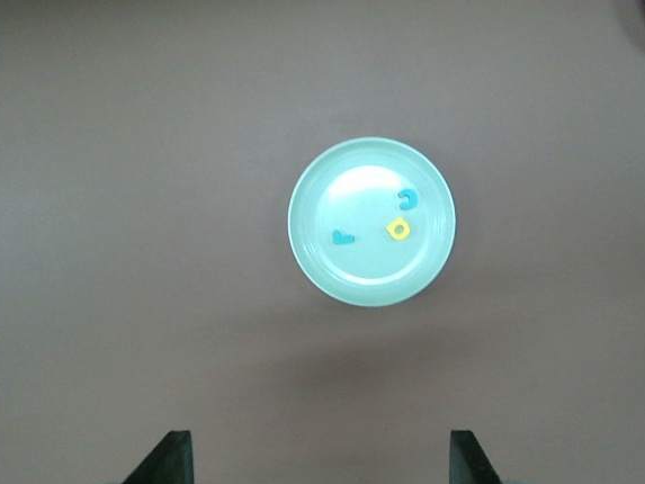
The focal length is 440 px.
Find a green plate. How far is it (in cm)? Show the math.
Position in the image: (370, 220)
Opposite edges: (372, 137), (372, 305)
Size in the image = 305 - 137 = 168 px
Physical size ≈ 19.9 cm
Distance from the camera = focal length × physical size / size in the image = 440 × 19.9 / 168 = 52.1 cm
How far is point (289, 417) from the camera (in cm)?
57.8
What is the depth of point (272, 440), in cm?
58.3
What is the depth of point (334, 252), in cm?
53.8
